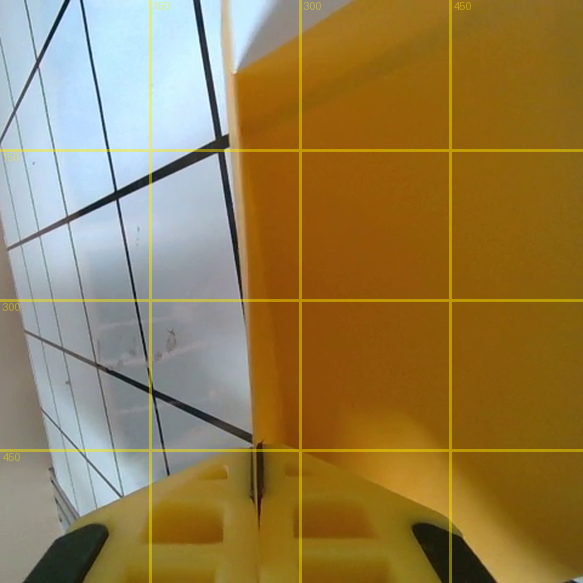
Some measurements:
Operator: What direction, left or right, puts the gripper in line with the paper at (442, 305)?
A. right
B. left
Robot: A.
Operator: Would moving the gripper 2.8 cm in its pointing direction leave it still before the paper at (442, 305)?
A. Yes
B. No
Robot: B.
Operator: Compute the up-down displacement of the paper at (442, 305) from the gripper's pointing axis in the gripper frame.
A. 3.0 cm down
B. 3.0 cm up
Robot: B.
